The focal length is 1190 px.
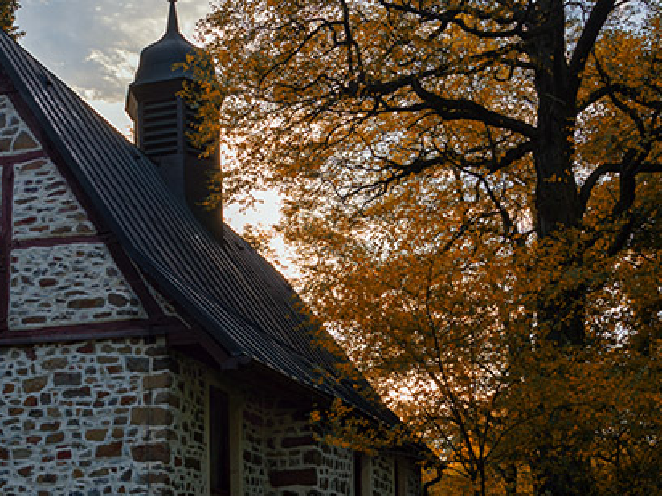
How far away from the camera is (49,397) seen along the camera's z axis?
13435 millimetres

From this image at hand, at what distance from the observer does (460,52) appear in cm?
1590

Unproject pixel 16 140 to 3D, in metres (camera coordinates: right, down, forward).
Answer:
(-3.82, -1.31, 14.28)

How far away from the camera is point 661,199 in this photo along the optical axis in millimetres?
16314

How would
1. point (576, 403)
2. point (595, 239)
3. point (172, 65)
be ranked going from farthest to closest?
point (172, 65), point (595, 239), point (576, 403)

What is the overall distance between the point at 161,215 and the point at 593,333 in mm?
6331

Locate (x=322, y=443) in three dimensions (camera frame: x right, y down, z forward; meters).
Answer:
(-0.12, 2.65, 15.99)

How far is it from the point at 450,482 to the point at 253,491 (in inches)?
128

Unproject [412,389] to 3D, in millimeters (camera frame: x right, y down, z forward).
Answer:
(860, 1510, 12670)

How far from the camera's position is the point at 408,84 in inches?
601

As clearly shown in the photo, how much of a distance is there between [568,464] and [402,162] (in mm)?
5565

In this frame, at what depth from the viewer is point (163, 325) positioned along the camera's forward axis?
13.2m

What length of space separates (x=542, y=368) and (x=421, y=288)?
1501mm

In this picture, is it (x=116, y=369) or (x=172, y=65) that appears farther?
(x=172, y=65)

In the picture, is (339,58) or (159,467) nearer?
(159,467)

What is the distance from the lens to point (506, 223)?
1842 centimetres

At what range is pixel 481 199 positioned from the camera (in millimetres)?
17763

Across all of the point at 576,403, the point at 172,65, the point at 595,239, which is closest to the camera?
the point at 576,403

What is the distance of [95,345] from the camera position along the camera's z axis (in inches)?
529

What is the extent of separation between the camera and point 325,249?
46.0ft

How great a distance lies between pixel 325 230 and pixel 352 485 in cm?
480

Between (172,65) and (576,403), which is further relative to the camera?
(172,65)

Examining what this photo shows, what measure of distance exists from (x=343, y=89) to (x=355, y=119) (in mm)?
521
